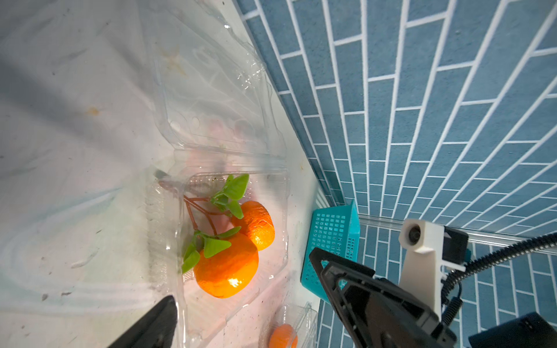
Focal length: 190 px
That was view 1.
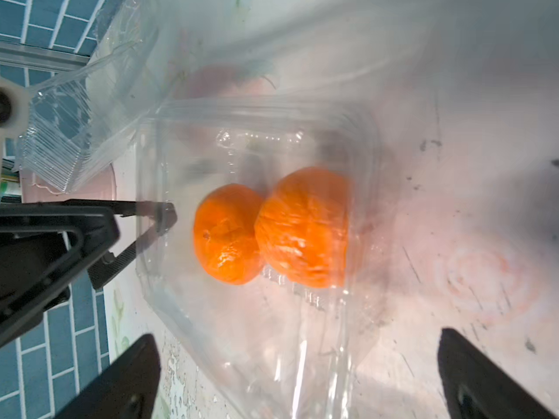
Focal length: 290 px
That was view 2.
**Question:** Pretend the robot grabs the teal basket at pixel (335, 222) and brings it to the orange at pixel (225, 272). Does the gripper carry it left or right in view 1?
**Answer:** left

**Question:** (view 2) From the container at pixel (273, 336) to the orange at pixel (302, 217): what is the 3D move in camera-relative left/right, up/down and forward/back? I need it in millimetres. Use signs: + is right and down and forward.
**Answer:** (18, -94, -79)

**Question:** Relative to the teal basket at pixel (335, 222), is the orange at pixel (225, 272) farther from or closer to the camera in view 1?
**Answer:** closer

